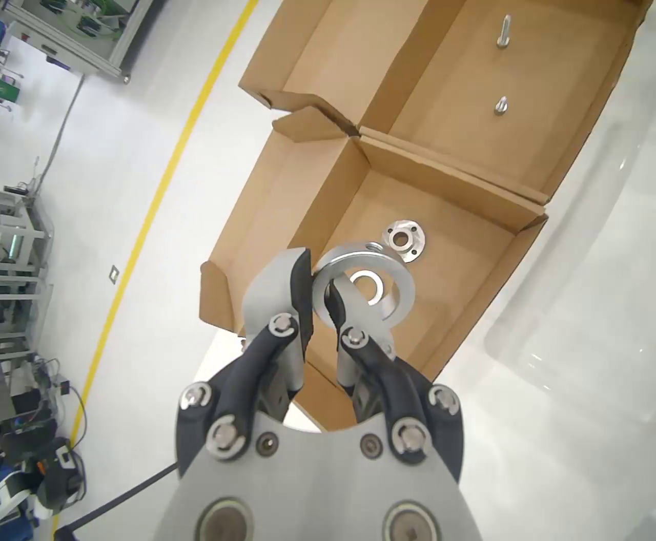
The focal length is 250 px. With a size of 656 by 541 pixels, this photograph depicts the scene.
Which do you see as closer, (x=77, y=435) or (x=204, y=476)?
(x=204, y=476)

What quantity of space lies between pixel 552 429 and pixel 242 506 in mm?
356

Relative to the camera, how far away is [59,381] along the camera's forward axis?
2292mm

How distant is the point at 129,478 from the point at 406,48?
2800mm

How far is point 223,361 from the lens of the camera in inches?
17.78

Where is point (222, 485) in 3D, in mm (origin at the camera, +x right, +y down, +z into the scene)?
(-21, 45, 49)

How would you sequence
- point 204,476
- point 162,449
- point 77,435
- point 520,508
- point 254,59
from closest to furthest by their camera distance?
1. point 204,476
2. point 520,508
3. point 254,59
4. point 162,449
5. point 77,435

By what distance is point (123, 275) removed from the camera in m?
1.84

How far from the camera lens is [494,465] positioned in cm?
26.4

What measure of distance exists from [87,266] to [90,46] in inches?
72.06

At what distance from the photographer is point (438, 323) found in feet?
0.97

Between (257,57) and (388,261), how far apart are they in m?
0.46

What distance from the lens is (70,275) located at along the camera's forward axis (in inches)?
88.88

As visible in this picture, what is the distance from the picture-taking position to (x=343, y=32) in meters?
0.34

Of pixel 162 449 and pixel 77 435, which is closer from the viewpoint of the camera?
pixel 162 449

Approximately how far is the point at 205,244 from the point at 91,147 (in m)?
2.00

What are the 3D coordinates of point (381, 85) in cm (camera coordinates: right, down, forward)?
(7.3, -22.5, 28.4)

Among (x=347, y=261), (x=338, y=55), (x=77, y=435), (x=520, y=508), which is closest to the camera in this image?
(x=347, y=261)

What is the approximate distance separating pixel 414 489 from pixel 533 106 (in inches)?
15.61

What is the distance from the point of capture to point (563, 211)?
9.97 inches

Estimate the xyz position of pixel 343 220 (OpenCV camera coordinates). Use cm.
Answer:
(3.4, -7.9, 36.3)

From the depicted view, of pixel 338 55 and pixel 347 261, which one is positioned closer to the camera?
pixel 347 261

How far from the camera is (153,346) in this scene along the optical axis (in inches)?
64.95
